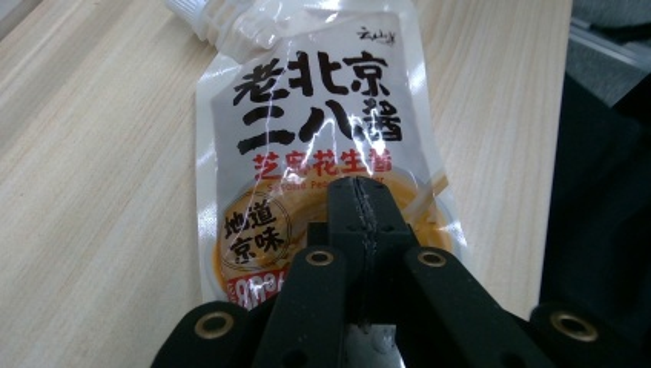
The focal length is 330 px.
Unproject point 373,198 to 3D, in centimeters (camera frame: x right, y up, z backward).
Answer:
(1.2, -0.4, -8.7)

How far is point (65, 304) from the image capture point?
10.3 centimetres

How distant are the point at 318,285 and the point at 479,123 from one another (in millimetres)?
116

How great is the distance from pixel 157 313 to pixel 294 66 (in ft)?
0.309

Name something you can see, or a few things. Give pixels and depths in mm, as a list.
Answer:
- sauce pouch (307, 129): 111 mm

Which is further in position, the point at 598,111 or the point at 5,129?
the point at 598,111

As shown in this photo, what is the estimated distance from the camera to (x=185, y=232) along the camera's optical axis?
114 mm

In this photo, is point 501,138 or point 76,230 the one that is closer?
point 76,230

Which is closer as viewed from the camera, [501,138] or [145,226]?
[145,226]

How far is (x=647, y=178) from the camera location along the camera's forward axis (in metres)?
0.208

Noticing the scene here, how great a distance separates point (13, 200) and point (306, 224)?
4.00 inches

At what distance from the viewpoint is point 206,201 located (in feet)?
0.383

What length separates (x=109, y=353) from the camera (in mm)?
100

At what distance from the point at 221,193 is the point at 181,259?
0.026 m

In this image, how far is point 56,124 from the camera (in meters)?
0.121

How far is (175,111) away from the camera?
0.128 m

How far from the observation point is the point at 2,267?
0.104 metres

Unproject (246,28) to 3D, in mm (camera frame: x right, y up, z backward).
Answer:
(-30, 60, -127)
